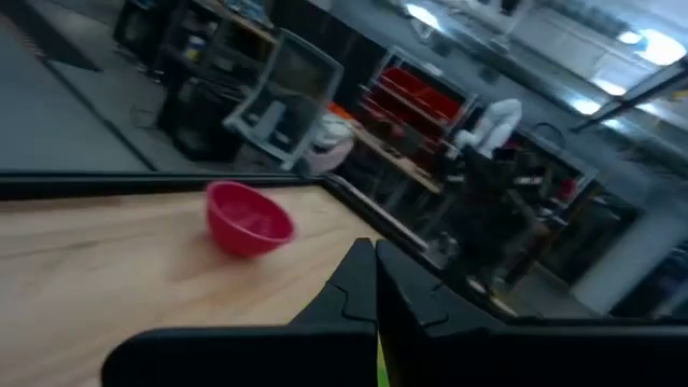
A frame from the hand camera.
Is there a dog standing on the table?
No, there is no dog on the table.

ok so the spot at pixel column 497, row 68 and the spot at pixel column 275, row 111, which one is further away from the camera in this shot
the spot at pixel column 497, row 68

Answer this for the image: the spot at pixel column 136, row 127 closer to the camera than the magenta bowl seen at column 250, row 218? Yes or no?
no

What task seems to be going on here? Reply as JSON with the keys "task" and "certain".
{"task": "tabletop handling, possibly reaching toward a bowl with a gripper", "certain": false}

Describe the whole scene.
A tilted, blurry view shows a light wooden tabletop with a pinkish-red bowl on it and dark gripper fingers at the bottom edge. Behind it is a cluttered workshop or lab with shelves, red storage containers and equipment. Bright lights shine from the ceiling at the upper right.

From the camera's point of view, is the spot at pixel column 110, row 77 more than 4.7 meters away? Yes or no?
no

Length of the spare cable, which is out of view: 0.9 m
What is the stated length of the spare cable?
0.9 m

